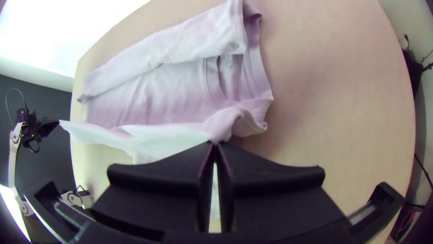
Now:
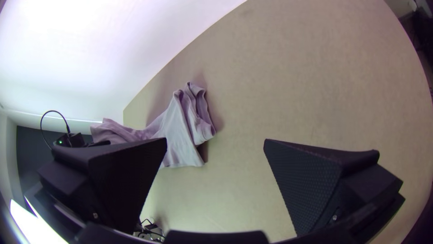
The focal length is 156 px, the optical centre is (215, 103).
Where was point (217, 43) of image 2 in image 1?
out of view
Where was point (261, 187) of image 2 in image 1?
hidden
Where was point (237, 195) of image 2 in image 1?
hidden
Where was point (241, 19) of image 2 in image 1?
out of view
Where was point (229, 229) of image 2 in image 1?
hidden
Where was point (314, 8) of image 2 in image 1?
out of view
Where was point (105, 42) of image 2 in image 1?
out of view
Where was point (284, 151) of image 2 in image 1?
on the gripper
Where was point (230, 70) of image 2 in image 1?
hidden
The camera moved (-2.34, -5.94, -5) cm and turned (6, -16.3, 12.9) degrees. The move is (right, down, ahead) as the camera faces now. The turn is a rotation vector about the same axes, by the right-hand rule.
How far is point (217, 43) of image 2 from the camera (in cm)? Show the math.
Match in image 1: out of view, so can't triangulate
Depth by eye ≈ 37.4 cm
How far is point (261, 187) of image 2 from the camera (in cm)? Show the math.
Match in image 1: hidden, so can't triangulate
Depth by eye ≈ 25.6 cm
